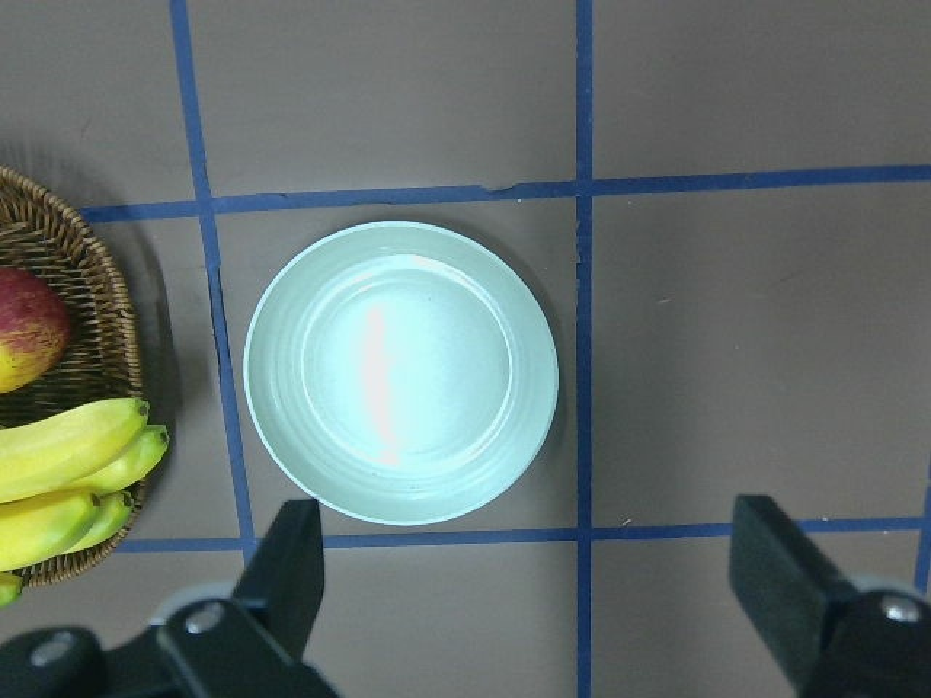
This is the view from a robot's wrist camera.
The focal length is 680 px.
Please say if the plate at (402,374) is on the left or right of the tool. Easy: left.
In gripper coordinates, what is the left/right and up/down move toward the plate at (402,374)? You'd move 2.6in left and 1.5in down.
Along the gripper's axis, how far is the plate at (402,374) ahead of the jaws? 11.1in.
